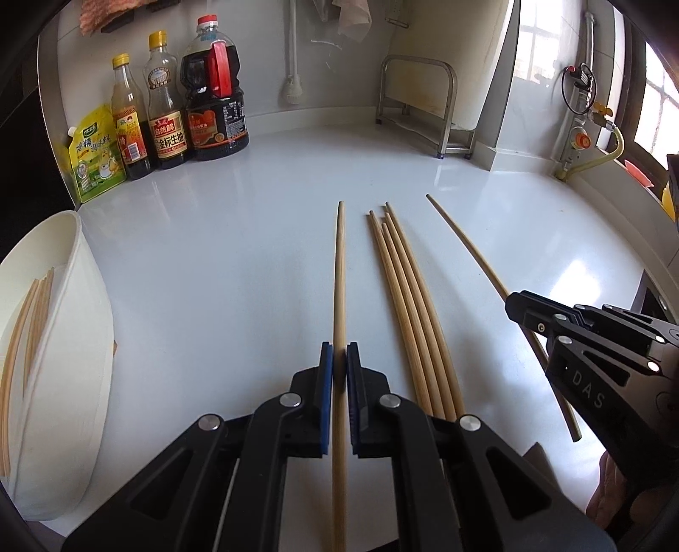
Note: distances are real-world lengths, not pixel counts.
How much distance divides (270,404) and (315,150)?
377 millimetres

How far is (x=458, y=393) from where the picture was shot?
5.15 inches

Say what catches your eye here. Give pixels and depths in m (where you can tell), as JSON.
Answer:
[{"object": "white tub", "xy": [55, 340]}, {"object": "yellow pouch", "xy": [96, 153]}, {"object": "white counter", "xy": [212, 263], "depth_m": 0.200}, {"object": "metal rack", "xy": [420, 106], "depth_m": 0.362}, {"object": "single chopstick", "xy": [340, 272], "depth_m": 0.168}]

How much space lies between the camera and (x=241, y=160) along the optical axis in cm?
34.1

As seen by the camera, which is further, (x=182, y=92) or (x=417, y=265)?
(x=182, y=92)

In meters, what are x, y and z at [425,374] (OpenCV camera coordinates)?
(0.051, 0.053, 0.141)

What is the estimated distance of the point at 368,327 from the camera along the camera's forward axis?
167 mm

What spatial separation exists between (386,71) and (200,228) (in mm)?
476

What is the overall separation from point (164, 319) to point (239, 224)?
117 mm

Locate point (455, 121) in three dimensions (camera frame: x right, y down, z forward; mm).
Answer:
(178, -249, 310)

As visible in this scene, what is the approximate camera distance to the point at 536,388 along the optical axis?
0.436ft

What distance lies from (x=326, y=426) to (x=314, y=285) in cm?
12.4

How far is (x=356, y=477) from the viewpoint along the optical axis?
0.106 metres

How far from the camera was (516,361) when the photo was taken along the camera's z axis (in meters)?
0.148

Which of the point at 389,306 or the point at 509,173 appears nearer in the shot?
the point at 389,306

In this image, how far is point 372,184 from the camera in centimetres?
28.9

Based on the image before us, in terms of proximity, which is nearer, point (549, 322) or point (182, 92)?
point (549, 322)

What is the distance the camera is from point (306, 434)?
0.218ft
